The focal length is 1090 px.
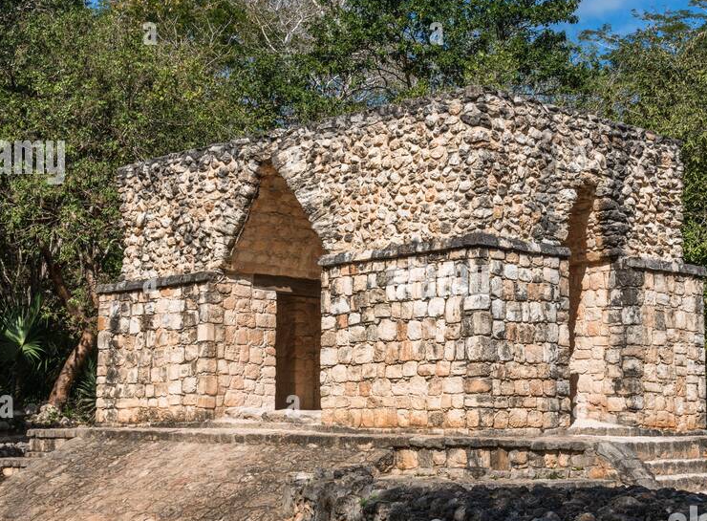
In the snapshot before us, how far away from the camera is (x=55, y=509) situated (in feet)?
39.1

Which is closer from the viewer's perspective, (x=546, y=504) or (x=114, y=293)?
(x=546, y=504)

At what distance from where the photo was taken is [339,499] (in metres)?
8.45

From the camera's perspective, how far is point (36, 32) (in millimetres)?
20435

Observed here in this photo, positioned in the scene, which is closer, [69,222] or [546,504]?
[546,504]

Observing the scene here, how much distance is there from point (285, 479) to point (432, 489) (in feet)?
10.2

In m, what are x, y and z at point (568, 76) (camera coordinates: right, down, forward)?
(4.99, -4.24, 25.19)

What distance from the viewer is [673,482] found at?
34.9 ft

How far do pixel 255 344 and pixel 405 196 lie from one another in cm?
368

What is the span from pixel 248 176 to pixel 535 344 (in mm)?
4730

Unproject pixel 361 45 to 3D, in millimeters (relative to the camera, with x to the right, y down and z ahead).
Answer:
(205, -4921, 25400)

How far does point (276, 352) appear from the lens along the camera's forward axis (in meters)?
17.4

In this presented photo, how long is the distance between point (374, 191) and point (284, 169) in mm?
1591

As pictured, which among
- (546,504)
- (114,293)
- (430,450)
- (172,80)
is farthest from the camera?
(172,80)

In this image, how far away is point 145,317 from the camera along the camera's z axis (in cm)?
1544

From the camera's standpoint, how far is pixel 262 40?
31.1 meters

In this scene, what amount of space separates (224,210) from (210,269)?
791mm

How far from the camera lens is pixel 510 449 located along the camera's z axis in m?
10.6

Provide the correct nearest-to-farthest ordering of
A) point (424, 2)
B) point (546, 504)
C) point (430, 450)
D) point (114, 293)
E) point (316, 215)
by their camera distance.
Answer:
point (546, 504)
point (430, 450)
point (316, 215)
point (114, 293)
point (424, 2)

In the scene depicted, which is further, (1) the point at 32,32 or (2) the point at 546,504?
(1) the point at 32,32

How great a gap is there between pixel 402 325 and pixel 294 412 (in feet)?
9.76

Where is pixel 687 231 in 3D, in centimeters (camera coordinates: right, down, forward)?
(549, -48, 1763)

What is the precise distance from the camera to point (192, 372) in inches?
573
